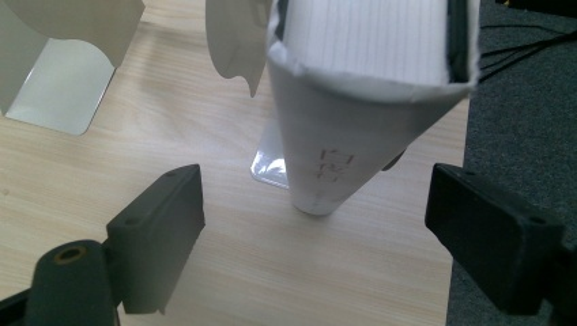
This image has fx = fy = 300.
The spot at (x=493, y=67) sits 101.5 centimetres from the camera.
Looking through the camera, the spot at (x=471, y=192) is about 7.9 centimetres away.
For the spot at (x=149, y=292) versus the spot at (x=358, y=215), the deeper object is the spot at (x=358, y=215).
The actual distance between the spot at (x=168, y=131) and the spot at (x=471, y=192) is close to 26.2 centimetres.
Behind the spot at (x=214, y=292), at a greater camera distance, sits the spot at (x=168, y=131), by 3.9 centimetres.
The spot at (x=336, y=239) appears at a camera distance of 25.0 centimetres.
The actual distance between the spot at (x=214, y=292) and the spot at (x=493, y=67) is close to 118.0 centimetres.
